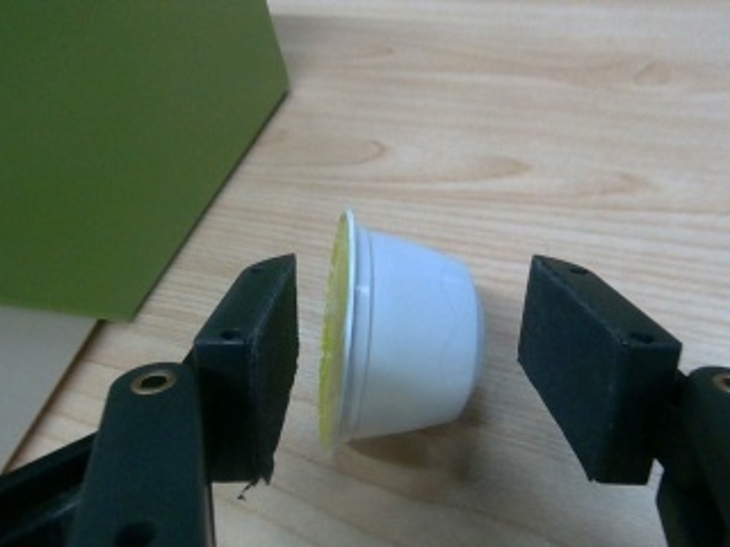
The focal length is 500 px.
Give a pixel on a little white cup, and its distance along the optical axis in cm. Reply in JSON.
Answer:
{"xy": [404, 343], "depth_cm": 9.3}

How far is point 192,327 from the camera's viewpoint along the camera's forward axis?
0.487ft

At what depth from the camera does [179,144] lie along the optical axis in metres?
0.154

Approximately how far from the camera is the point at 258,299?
0.080m

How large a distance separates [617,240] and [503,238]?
3.2cm

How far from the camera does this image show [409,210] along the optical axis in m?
0.163

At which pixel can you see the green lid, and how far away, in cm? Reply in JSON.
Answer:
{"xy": [60, 137], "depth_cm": 11.7}

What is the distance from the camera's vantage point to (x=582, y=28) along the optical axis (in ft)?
0.684

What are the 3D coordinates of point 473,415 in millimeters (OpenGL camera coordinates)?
(27, -35, -122)

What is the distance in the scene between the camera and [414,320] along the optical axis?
0.093 meters

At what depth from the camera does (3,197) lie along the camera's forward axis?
0.107 meters

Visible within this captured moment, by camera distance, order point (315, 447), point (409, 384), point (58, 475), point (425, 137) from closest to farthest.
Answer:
point (58, 475), point (409, 384), point (315, 447), point (425, 137)

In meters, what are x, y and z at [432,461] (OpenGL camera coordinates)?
(0.016, -0.044, -0.117)

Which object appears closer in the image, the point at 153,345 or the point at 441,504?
the point at 441,504

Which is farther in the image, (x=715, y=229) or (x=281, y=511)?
(x=715, y=229)

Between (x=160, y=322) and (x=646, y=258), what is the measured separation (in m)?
0.144

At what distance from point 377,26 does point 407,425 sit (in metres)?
0.197

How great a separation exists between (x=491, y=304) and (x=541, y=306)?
47mm

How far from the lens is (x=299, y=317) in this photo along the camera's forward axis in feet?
0.478
